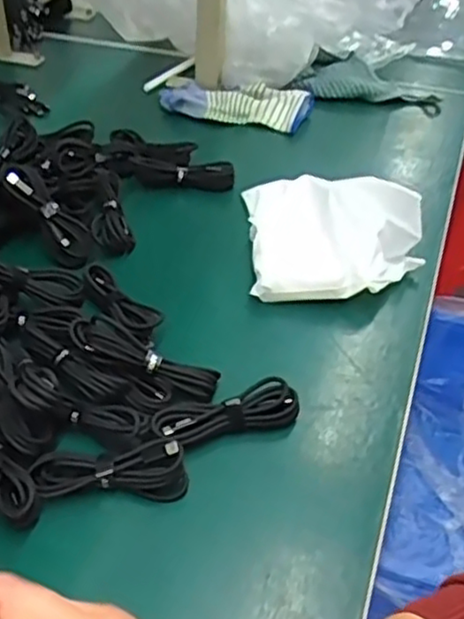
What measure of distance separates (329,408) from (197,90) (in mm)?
503

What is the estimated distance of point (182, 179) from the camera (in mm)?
766

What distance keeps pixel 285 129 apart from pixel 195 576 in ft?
1.965

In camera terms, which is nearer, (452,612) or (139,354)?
(452,612)

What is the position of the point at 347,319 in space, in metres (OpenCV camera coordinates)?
(0.107, 0.011, 0.650)

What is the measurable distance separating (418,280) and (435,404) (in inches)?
35.81

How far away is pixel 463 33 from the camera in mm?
1095

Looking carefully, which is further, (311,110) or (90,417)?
(311,110)

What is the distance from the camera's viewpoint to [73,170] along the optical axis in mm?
730

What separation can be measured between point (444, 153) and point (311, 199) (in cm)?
27.4

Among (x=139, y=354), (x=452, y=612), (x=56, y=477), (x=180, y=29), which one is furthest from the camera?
(x=180, y=29)

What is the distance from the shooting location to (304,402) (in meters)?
0.552

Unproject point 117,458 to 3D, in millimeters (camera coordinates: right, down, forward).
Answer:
(-82, 107, 471)

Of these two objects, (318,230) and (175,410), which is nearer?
(175,410)

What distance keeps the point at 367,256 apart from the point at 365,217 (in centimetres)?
4.3

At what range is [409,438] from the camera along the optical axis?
1438 millimetres

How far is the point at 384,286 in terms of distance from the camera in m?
0.640

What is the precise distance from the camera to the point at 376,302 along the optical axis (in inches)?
25.59

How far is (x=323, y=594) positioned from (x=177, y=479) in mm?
124

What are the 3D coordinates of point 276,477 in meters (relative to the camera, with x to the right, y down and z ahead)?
(0.032, 0.124, 0.496)

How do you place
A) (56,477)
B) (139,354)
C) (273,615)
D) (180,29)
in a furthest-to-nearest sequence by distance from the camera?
(180,29), (139,354), (56,477), (273,615)

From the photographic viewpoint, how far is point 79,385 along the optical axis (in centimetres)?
51.4

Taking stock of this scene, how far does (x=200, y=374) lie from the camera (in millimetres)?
529
